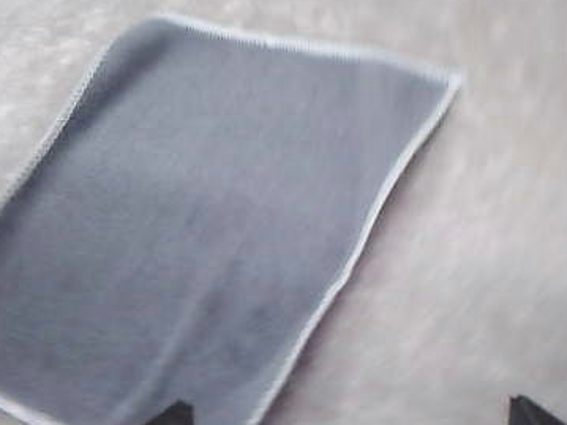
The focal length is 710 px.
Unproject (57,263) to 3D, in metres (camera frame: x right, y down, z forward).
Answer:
(-0.120, 0.027, 0.394)

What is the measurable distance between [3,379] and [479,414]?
0.23m

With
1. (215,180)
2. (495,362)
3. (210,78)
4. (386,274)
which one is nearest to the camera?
(495,362)

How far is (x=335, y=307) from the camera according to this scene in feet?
1.06

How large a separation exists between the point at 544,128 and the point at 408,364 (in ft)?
0.44

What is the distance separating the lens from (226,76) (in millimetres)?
439

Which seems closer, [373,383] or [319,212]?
[373,383]

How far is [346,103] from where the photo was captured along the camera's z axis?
1.282 feet

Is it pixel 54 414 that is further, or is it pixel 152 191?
pixel 152 191

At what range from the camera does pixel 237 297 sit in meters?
0.34

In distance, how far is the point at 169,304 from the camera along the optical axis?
35.4cm

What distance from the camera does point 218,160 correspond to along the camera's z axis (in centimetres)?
40.0

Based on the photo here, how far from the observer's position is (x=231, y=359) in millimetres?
324

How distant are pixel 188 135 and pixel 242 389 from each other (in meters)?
0.17

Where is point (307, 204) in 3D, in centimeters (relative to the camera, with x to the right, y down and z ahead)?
(1.2, -0.4, 36.1)

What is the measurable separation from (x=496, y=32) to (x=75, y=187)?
25.1cm

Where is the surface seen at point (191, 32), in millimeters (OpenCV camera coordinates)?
(-58, -115, 475)

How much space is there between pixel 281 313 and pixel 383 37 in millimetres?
177

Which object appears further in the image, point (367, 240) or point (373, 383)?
point (367, 240)

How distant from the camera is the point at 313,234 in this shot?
1.144 ft

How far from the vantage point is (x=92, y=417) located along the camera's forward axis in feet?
1.09

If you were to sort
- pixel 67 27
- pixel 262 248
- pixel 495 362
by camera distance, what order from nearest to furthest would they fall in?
pixel 495 362, pixel 262 248, pixel 67 27

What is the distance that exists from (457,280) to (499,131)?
0.08 metres
